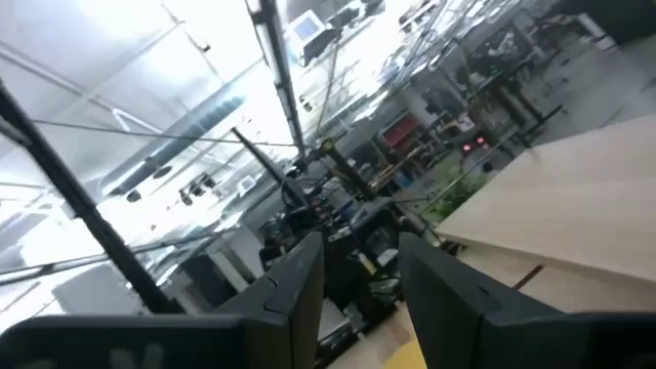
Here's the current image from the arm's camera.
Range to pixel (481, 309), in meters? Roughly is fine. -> About 0.06 m.
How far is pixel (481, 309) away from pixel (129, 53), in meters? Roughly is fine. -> About 3.10 m, straight-line.
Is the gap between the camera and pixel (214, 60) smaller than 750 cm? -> Yes.
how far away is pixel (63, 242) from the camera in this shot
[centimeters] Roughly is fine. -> Roughly 335 cm.
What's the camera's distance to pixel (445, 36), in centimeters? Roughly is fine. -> I'd say 431 cm.
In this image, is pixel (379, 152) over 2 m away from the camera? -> Yes.
